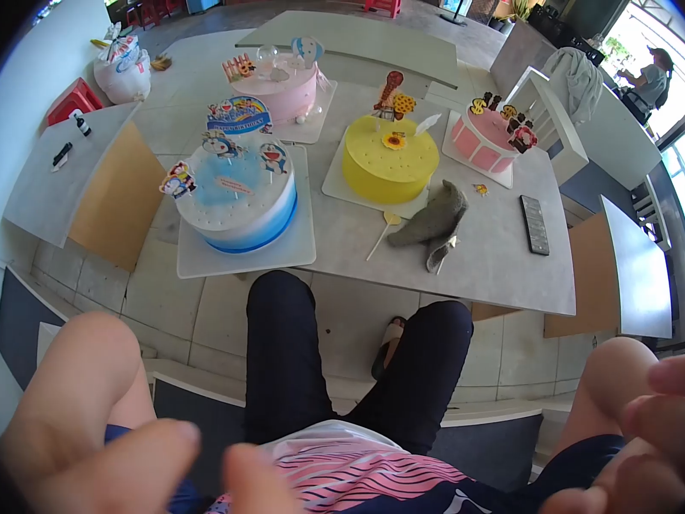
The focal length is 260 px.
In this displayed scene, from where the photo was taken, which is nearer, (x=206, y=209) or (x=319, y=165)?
(x=206, y=209)

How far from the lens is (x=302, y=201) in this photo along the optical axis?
0.490 metres

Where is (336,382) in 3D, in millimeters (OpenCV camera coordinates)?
(-24, 423, 820)

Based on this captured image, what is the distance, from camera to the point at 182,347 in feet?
2.651

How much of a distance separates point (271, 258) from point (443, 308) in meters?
0.329

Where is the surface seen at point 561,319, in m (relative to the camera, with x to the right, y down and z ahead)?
(1.132, 0.317, 0.984)

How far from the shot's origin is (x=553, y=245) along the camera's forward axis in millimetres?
517

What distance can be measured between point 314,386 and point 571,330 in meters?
1.380

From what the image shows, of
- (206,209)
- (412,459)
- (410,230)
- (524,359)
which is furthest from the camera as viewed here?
(524,359)

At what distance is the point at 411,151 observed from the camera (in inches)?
17.82

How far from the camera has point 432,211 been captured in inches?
18.72

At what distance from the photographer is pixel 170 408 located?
0.493m

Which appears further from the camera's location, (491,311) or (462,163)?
(491,311)

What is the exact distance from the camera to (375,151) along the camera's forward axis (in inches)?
17.44

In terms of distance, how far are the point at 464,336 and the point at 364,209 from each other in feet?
1.004

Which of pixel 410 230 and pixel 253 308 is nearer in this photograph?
pixel 253 308

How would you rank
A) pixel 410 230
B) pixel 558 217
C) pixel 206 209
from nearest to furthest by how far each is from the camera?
pixel 206 209, pixel 410 230, pixel 558 217

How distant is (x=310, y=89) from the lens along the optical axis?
503 mm

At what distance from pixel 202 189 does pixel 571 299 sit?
0.851 meters

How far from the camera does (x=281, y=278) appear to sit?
1.480 ft

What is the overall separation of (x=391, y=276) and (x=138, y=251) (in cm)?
106.8

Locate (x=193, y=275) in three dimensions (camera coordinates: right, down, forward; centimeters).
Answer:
(-27.3, 3.2, 42.5)

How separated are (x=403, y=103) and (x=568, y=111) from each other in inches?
45.22
